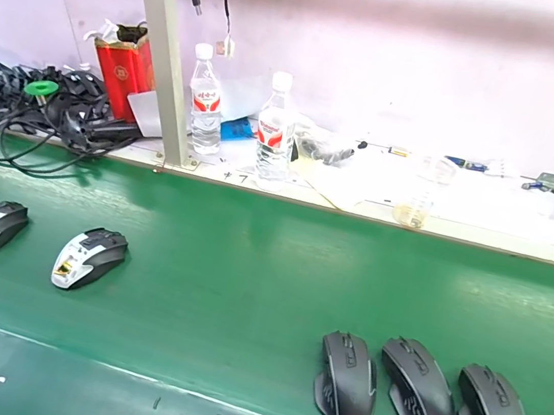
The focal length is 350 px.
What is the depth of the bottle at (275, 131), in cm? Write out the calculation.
Endpoints: (280, 71), (271, 192)
Actual size ≈ 23.1 cm
Apparent size = sqrt((280 - 271)^2 + (192 - 71)^2) = 121 px
Distance = focal length * actual size / apparent size = 350 * 23.1 / 121 = 66.8 cm
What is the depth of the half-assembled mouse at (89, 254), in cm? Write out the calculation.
Endpoints: (51, 282), (121, 234)
Actual size ≈ 13.4 cm
Apparent size = sqrt((121 - 51)^2 + (282 - 234)^2) = 85 px
Distance = focal length * actual size / apparent size = 350 * 13.4 / 85 = 55.2 cm
